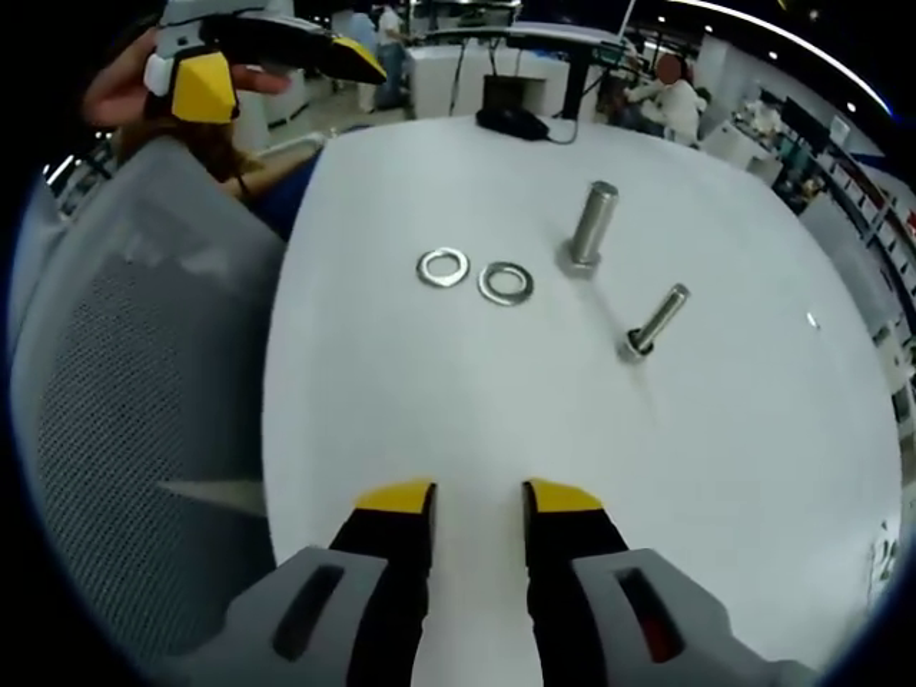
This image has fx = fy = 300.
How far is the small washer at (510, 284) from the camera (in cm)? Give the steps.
Physical size ≈ 3.6 cm
Edge pixels: (478, 284), (533, 284)
Apparent size = 533 - 478 = 55 px
Depth = focal length × physical size / apparent size = 300 × 3.6 / 55 = 19.6 cm
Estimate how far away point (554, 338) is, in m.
0.174
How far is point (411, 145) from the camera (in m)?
0.315
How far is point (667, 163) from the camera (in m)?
0.355
